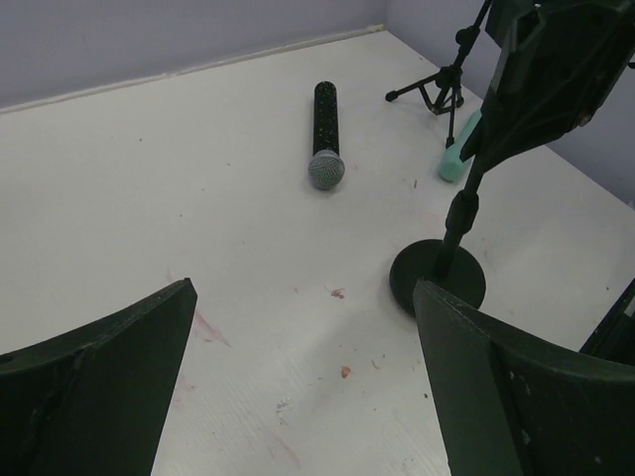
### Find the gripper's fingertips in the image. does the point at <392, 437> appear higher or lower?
Lower

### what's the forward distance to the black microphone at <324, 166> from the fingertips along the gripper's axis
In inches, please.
Approx. 13.2 inches

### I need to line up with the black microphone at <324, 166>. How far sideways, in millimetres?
Right: 13 millimetres

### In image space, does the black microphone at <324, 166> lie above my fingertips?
Yes

